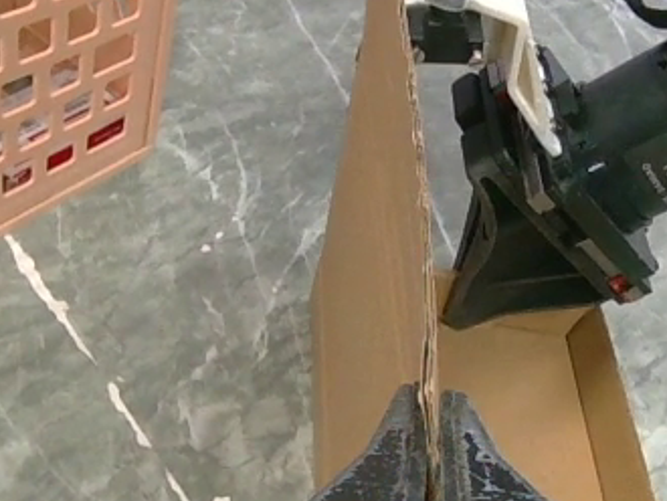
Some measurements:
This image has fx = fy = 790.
### How far into the scene is pixel (140,162), counting from the camera? Measure in inches.
15.3 inches

### i need the depth for pixel (482,310)
Measure in inches.
13.6 inches

### What distance separates pixel (556,243) from the camera? Measure in inches.
11.4 inches

### What's the camera depth reading for pixel (223,219)? Measure in inches.
14.9 inches

### Need the closer of pixel (514,207) and pixel (599,370) to the camera.
pixel (514,207)

### Is pixel (195,253) nearer than 30 inches to the camera or not? True or false?
true

